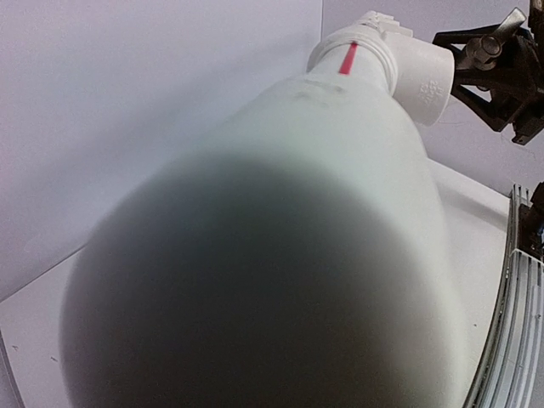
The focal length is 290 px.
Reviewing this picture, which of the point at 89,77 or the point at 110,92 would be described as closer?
the point at 89,77

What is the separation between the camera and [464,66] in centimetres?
19.4

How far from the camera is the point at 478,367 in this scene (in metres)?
0.316

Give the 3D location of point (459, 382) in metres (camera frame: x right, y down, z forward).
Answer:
(0.294, 0.275, 0.305)

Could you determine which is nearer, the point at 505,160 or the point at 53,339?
the point at 53,339

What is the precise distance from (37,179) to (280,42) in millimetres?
697

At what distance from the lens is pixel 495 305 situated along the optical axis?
1.297 feet

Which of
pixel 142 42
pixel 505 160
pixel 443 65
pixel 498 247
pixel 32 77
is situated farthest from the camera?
pixel 505 160

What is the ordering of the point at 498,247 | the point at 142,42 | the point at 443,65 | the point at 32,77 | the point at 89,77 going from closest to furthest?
the point at 443,65, the point at 32,77, the point at 89,77, the point at 142,42, the point at 498,247

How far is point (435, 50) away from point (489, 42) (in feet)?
0.162

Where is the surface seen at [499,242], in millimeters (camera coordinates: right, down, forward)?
(548, 101, 515)

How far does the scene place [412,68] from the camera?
0.656 feet

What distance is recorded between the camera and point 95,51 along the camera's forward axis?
40.1 cm

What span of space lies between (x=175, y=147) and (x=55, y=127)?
28.1 centimetres

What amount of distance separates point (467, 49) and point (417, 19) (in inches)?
25.95

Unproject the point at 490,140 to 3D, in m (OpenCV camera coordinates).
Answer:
(0.661, -0.170, 0.653)

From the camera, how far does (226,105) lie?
27.56 inches

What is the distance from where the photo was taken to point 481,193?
2.157 feet

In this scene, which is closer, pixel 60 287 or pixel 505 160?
pixel 60 287

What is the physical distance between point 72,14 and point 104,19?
0.062 metres

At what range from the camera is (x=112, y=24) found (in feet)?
1.309

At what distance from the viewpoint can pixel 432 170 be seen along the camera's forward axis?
0.741 metres

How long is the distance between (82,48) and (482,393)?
844 mm
